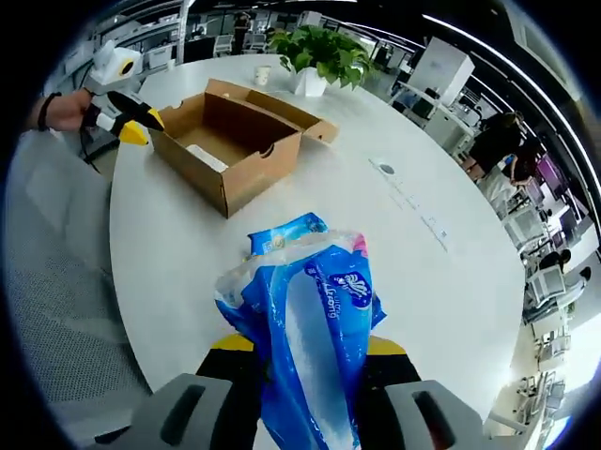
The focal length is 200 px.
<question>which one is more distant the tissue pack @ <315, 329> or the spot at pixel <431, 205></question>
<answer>The spot at pixel <431, 205></answer>
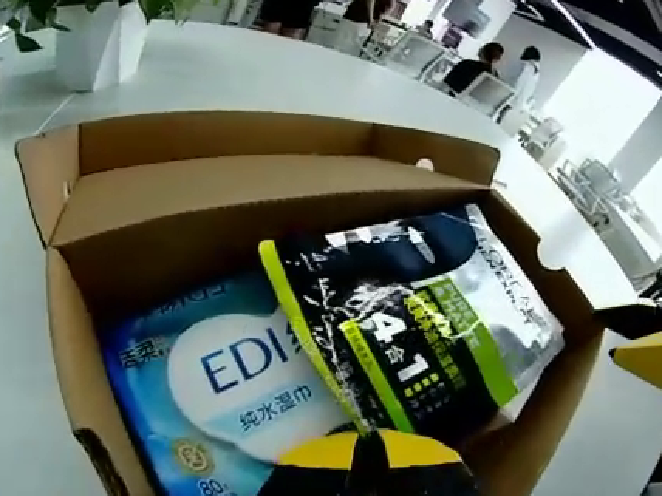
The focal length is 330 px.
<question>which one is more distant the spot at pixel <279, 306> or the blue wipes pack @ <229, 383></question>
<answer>The spot at pixel <279, 306></answer>
